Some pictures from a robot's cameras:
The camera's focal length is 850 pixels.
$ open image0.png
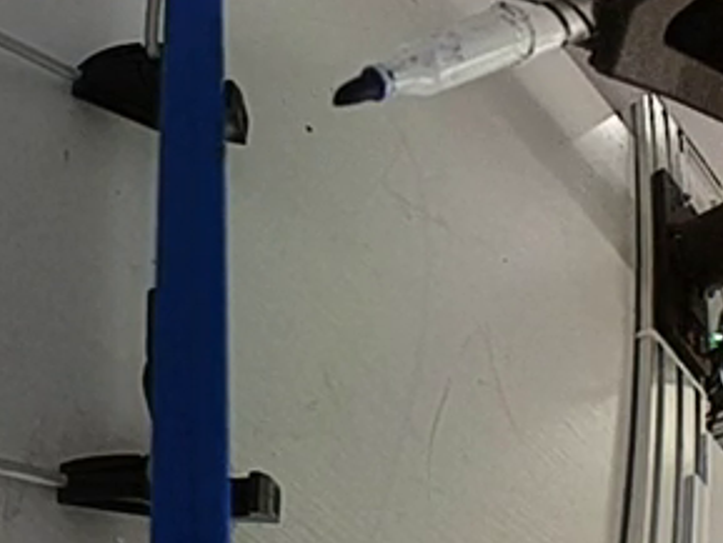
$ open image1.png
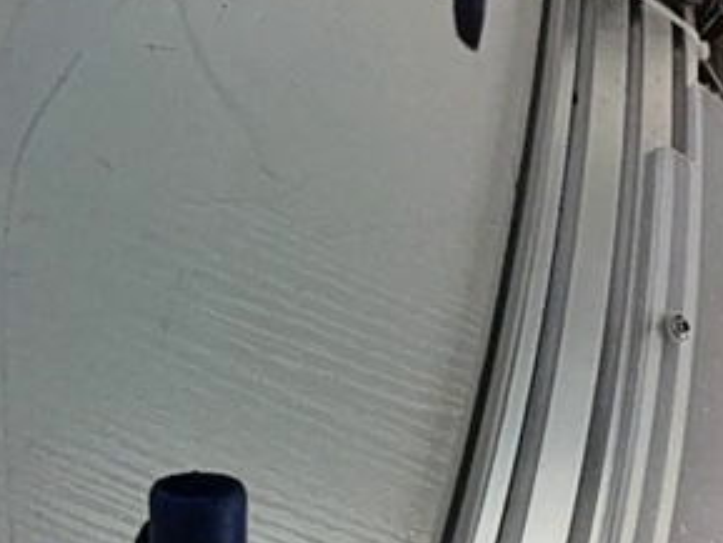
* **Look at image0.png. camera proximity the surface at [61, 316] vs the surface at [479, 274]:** surface at [61, 316]
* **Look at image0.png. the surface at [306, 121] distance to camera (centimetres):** 41
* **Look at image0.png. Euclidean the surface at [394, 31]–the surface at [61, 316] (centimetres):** 32
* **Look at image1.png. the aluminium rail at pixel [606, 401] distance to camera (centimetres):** 30
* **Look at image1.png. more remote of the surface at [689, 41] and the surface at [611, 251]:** surface at [689, 41]
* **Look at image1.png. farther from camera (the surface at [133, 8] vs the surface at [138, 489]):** surface at [133, 8]
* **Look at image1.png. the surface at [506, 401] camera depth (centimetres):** 28
